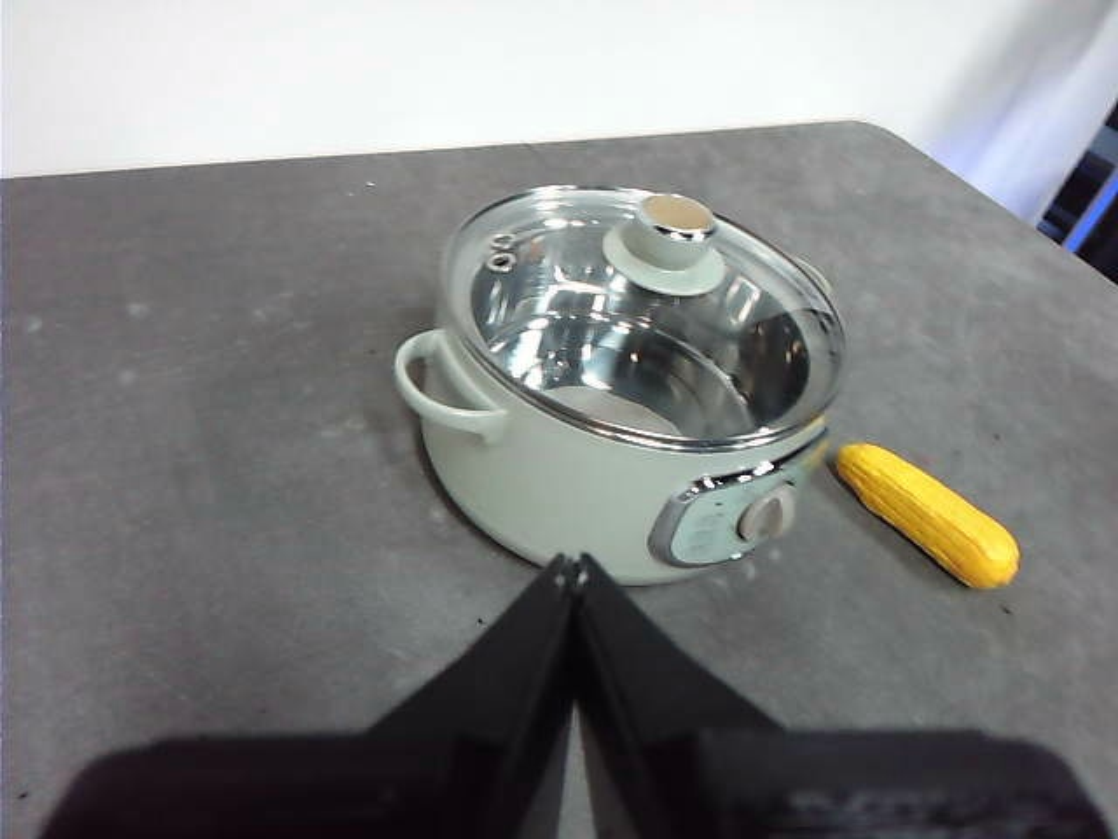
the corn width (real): 43 millimetres
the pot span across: 217 millimetres
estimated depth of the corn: 529 millimetres
